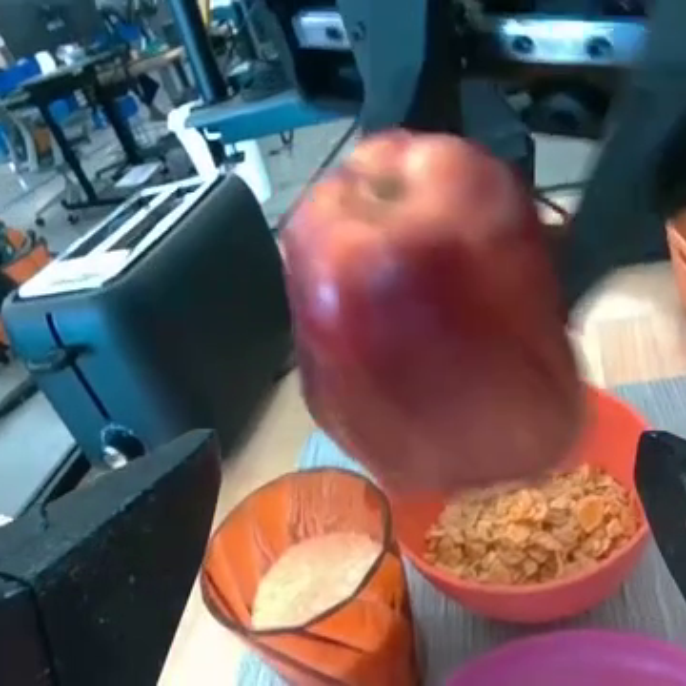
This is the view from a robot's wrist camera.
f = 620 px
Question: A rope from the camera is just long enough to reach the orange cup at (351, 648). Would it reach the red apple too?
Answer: Yes

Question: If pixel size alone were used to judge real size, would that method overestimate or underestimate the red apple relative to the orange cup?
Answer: Overestimate

